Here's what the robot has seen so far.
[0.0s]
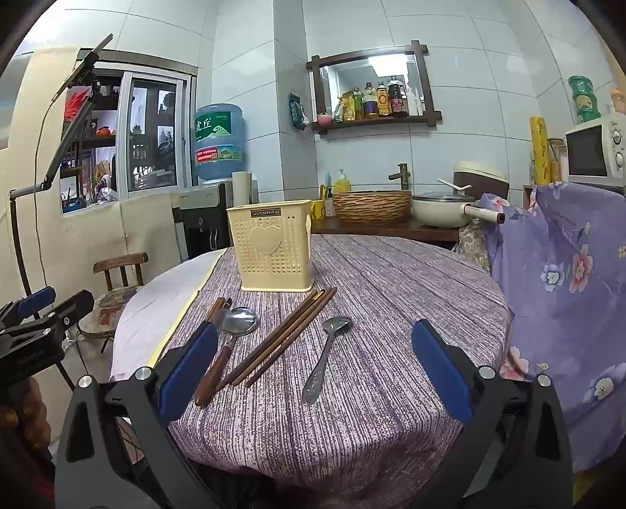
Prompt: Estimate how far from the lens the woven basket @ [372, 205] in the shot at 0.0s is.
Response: 96.1 centimeters

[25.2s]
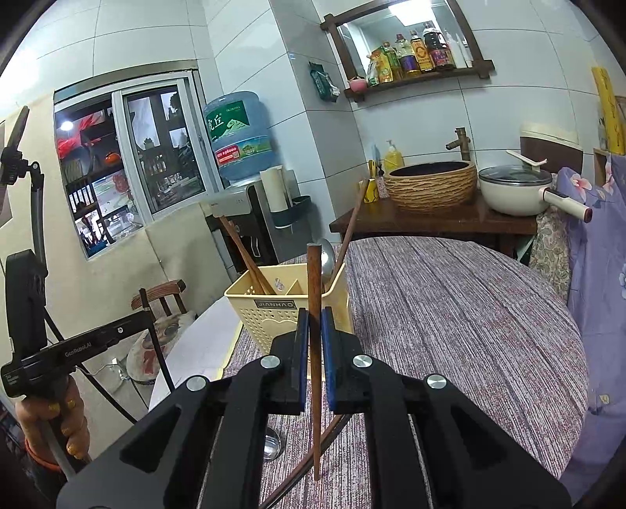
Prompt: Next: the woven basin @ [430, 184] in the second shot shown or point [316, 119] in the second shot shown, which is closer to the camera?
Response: The woven basin @ [430, 184] in the second shot shown

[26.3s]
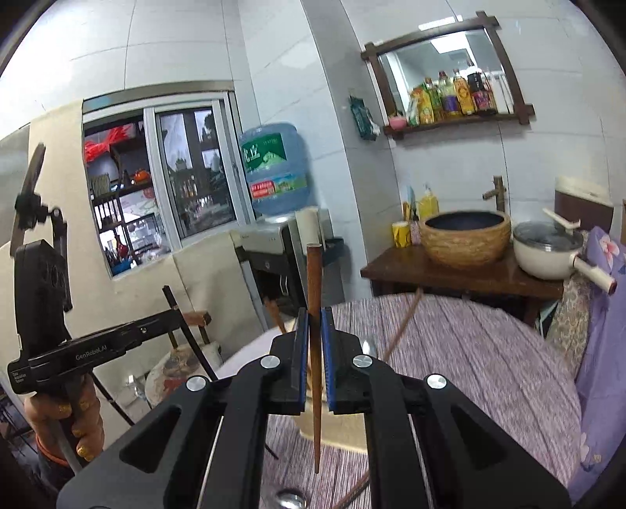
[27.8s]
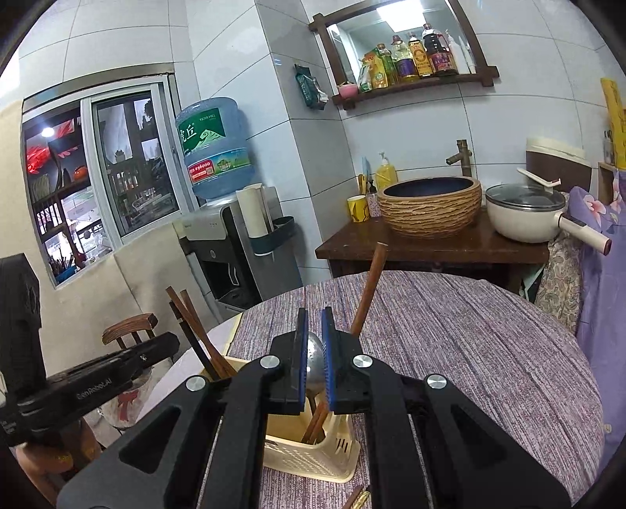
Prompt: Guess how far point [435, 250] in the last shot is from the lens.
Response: 61.8 centimeters

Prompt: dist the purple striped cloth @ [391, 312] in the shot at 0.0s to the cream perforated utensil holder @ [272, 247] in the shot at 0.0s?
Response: 21.9 centimeters

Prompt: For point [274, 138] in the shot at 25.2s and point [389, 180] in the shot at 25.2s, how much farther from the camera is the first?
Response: 19.2 centimeters

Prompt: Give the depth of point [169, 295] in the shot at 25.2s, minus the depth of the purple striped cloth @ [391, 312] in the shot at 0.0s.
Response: 46.7 centimeters

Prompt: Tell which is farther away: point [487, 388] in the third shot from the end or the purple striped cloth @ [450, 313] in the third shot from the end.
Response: The purple striped cloth @ [450, 313] in the third shot from the end

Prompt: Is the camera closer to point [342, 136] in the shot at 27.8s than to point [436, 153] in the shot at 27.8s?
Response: No

